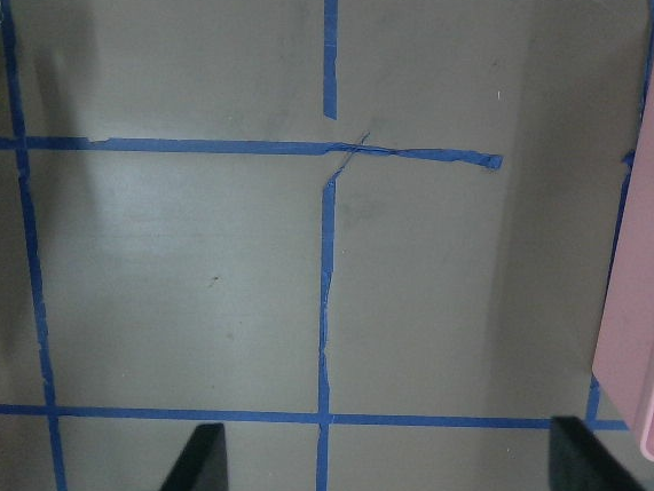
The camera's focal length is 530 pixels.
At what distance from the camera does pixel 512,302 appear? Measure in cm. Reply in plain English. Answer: About 44.0 centimeters from the camera.
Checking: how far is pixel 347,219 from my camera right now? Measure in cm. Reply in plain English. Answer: That's 42.8 centimeters.
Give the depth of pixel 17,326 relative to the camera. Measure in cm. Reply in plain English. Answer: It's about 46.2 centimeters away.
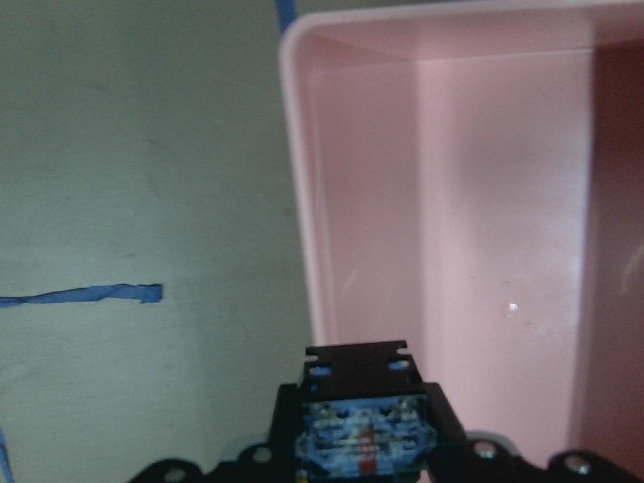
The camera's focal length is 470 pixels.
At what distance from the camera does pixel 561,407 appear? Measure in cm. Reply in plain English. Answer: About 31.6 centimeters from the camera.
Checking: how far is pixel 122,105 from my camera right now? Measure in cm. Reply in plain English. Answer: That's 25.8 centimeters.
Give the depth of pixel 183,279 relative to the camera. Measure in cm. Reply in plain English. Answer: It's about 28.6 centimeters away.
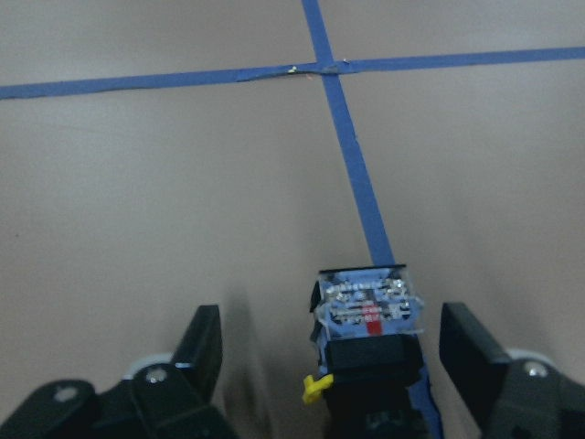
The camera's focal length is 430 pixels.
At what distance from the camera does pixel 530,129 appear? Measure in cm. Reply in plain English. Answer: About 23.2 centimeters from the camera.
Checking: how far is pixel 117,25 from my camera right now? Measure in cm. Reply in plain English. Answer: That's 24.0 centimeters.
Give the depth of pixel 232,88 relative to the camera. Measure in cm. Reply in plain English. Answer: It's about 22.6 centimeters away.
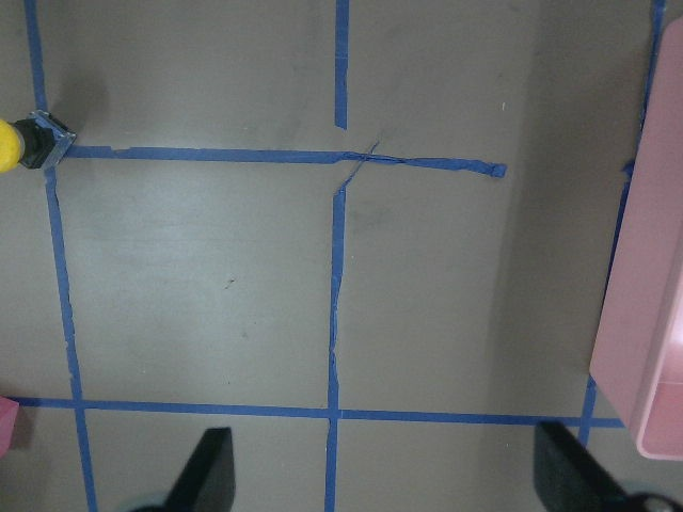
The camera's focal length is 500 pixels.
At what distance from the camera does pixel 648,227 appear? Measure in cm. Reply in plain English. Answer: About 36.8 centimeters from the camera.
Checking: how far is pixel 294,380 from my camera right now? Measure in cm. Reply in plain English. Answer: That's 45.7 centimeters.
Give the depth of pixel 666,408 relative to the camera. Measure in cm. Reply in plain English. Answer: It's about 41.6 centimeters away.
